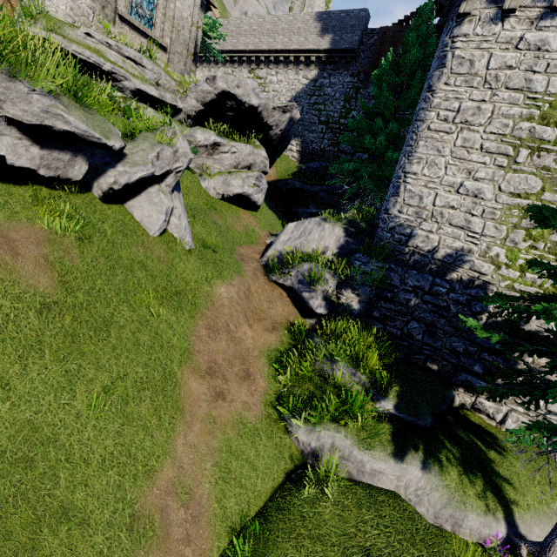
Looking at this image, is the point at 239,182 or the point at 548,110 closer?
the point at 548,110

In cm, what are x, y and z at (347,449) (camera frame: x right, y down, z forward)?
(147, 364, 593)

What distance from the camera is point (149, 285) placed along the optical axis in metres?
6.48

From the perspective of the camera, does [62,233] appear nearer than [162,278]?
Yes

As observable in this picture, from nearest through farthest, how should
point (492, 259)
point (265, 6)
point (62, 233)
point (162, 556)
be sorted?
point (162, 556) → point (62, 233) → point (492, 259) → point (265, 6)

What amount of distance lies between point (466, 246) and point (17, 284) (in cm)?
1036

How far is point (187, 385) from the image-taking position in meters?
5.65

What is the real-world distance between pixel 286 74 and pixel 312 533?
29.0 metres

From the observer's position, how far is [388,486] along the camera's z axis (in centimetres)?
581

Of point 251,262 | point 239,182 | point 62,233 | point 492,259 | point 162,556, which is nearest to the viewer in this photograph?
point 162,556

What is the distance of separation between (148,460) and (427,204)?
9.30 meters

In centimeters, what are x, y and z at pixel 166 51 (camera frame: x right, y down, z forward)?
(-568, -1150, 1413)

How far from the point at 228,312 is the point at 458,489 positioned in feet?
21.1

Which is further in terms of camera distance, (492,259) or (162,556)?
(492,259)

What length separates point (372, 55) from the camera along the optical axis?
2033 cm

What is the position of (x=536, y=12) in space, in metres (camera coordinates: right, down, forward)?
(6.35, -6.54, 6.85)

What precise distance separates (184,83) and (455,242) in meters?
15.7

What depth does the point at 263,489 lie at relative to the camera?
210 inches

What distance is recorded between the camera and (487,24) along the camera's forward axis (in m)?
7.31

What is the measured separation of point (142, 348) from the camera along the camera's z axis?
5.41 meters

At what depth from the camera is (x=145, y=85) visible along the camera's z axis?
11570 mm

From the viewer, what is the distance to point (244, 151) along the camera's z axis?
43.4 ft

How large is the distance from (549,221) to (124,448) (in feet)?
26.7
